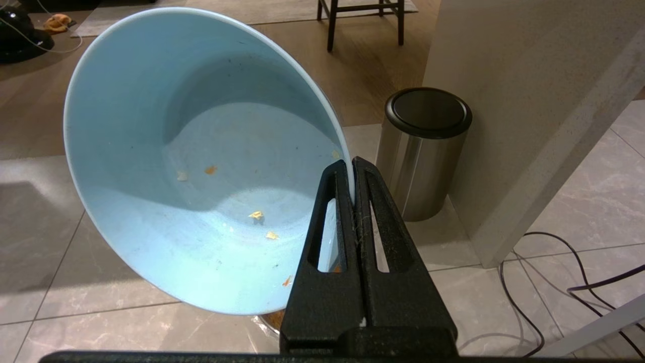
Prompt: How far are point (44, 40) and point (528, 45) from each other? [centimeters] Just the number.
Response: 218.4

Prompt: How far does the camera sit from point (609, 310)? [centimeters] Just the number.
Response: 75.3

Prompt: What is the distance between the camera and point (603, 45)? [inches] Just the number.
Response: 18.0

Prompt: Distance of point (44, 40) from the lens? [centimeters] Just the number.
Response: 168.0

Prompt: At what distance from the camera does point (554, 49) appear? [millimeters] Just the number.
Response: 536

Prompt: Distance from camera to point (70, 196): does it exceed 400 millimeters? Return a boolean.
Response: true

